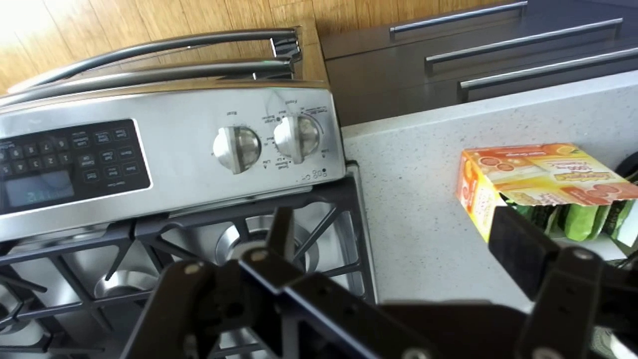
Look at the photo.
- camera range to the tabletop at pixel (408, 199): 500 millimetres
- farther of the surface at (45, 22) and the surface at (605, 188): the surface at (45, 22)
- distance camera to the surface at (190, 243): 477 millimetres
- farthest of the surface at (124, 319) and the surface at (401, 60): the surface at (401, 60)
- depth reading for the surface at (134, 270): 511 millimetres
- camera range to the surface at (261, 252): 117 millimetres
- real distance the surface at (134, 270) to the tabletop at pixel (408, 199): 393 millimetres
